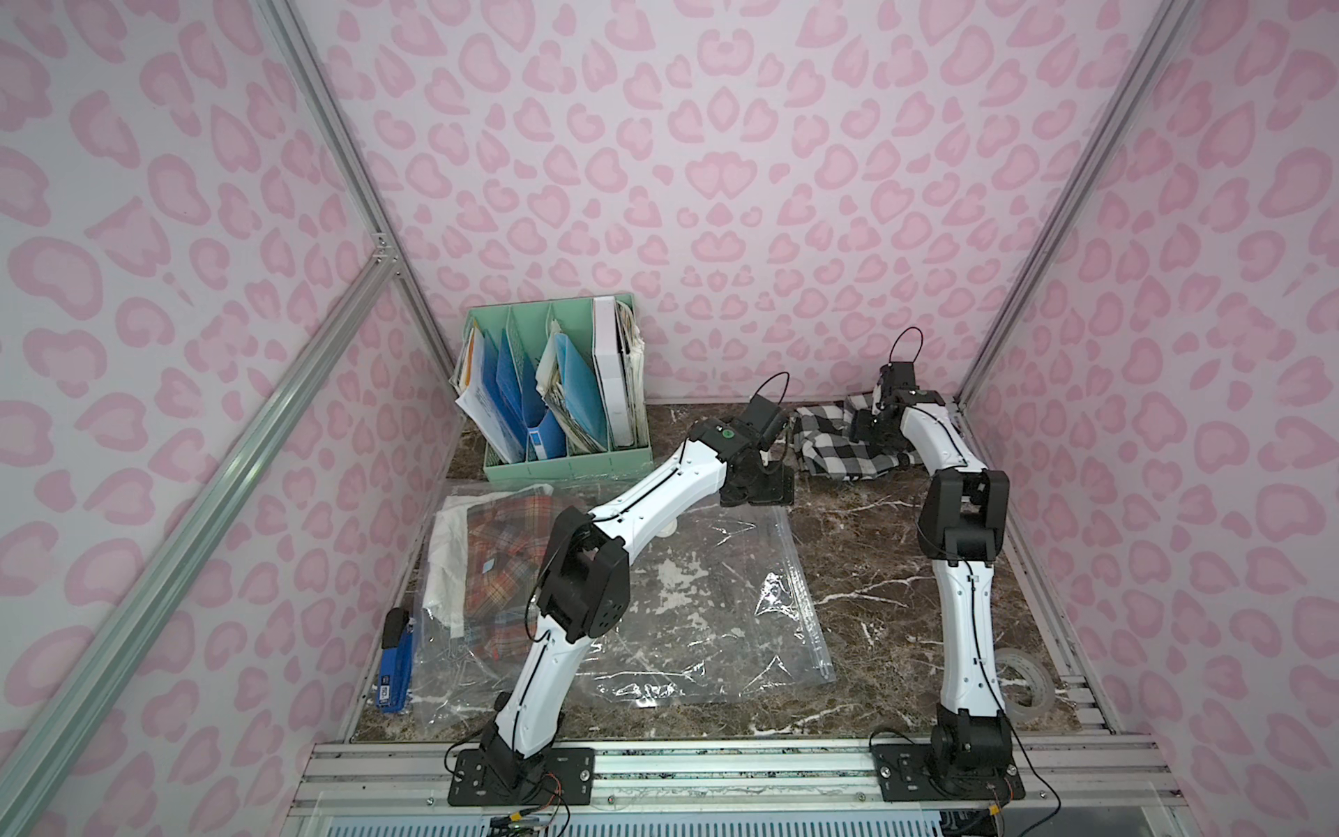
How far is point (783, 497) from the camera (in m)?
0.81
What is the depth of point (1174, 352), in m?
0.75
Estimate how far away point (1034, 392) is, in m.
1.04
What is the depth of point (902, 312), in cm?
109.7
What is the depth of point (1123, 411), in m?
0.83
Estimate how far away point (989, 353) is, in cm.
113.8
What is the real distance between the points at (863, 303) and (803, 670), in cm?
72.1
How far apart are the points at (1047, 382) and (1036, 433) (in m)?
0.10
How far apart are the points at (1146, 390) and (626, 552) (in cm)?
81.5
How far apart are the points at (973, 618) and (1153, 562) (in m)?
0.35
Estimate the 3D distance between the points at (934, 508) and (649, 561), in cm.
50.4
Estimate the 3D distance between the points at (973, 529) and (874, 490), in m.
0.37
